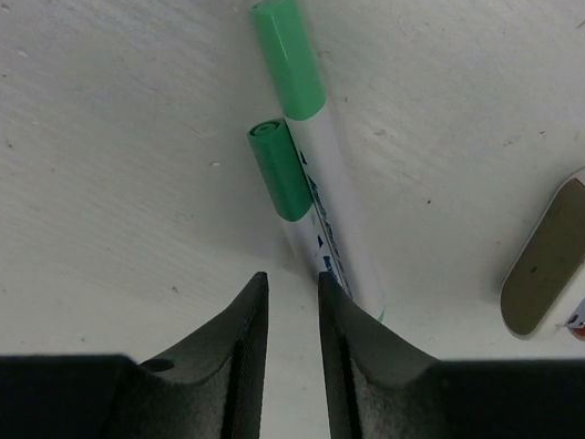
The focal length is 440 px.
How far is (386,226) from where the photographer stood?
0.503 feet

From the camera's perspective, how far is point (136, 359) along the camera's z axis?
19.6 cm

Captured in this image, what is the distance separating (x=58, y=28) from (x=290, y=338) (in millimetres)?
140

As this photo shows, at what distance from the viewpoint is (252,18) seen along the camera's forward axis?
0.369 feet

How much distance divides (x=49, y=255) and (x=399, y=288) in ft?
0.44

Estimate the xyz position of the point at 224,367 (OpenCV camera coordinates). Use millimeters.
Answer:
(-11, 25, 73)

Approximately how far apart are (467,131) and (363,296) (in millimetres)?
71

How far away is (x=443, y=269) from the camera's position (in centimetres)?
16.6

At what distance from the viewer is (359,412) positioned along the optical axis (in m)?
0.07

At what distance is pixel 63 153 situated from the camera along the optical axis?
13.6cm

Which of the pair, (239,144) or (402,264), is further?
(402,264)

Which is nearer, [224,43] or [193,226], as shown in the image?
[224,43]

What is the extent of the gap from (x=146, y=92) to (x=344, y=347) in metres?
0.09

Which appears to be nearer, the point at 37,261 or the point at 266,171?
the point at 266,171

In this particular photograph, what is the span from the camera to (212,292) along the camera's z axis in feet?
0.56

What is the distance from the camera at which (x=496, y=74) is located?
122 mm

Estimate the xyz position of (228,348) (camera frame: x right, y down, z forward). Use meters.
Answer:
(-0.012, 0.025, 0.083)

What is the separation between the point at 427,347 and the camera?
19.3cm

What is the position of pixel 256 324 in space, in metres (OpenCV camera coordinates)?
(-0.010, 0.028, 0.118)

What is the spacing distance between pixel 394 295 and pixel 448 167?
5.9 cm

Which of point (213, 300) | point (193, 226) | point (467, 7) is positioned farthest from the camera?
point (213, 300)

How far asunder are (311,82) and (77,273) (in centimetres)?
11.5

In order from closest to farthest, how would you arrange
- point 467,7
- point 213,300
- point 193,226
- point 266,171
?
point 467,7, point 266,171, point 193,226, point 213,300
